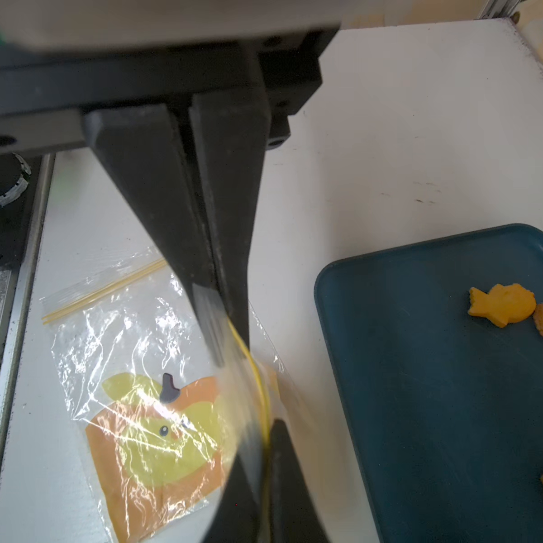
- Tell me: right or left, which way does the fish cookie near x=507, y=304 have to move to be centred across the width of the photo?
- left
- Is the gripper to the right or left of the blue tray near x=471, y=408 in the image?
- left
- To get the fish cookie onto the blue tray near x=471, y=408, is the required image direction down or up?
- down
